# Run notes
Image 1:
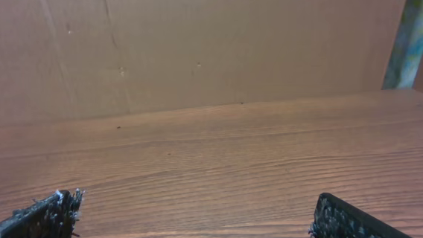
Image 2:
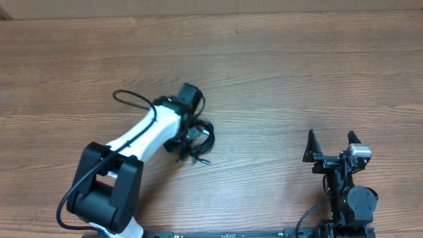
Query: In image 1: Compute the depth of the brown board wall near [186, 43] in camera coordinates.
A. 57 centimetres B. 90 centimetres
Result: A.
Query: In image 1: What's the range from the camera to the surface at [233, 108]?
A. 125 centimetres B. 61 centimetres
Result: B.
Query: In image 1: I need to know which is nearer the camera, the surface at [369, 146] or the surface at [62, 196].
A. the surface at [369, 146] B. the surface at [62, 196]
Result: B.
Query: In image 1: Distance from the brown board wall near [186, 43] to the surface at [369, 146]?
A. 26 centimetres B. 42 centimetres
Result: B.
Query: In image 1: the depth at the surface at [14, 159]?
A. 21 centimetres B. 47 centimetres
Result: B.
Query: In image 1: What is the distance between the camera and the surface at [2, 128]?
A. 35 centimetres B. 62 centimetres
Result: B.
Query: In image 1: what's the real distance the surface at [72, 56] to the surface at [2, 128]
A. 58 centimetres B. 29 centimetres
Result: B.
